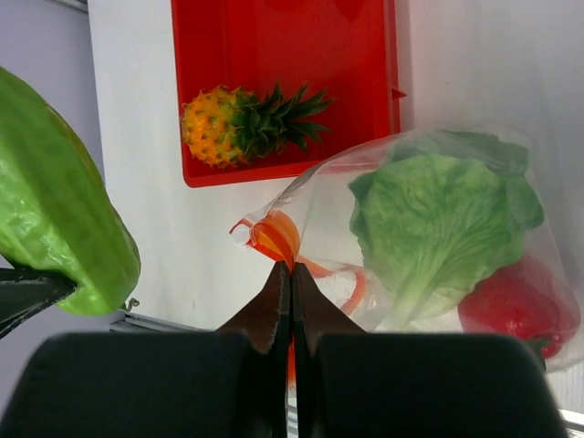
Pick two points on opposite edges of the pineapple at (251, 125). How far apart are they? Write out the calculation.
Real size ~ 16.9 cm
Opposite edges: (181, 127), (320, 125)
Size in pixels = sqrt((320 - 181)**2 + (127 - 125)**2) = 139 px
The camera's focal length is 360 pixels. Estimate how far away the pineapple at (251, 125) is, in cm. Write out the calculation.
Distance from the camera = focal length * real size / size in pixels = 360 * 16.9 / 139 = 43.8 cm
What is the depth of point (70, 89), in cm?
77.2
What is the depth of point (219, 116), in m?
0.403
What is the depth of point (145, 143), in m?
0.671
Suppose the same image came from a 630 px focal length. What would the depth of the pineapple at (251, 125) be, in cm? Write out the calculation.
Distance from the camera = focal length * real size / size in pixels = 630 * 16.9 / 139 = 76.6 cm
